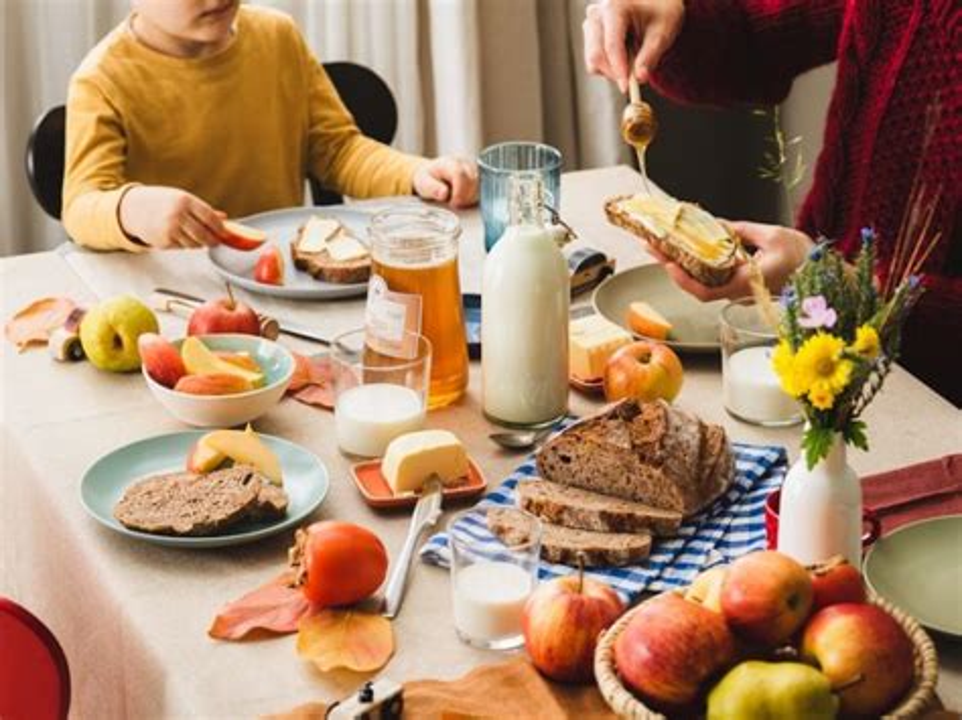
The actual length of the glass jar of honey is close to 0.2 metres.
In this photo, of the glass jar of honey and the flower bouquet, the more distant one is the glass jar of honey.
The real-world length of the glass milk bottle comes to approximately 0.2 metres.
At full length, the ceramic plate at x=173, y=461 measures close to 0.2 metres.
